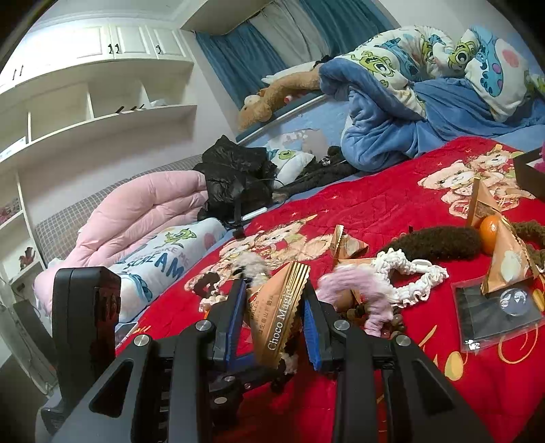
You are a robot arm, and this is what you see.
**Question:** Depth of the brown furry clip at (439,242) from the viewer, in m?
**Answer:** 0.150

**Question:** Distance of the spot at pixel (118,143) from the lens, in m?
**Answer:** 1.121

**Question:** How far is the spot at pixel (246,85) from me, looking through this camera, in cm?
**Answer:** 172.6

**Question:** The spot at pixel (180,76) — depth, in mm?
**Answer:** 1411

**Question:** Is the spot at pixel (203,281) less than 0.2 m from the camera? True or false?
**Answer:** false

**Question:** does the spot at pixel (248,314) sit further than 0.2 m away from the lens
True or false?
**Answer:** false

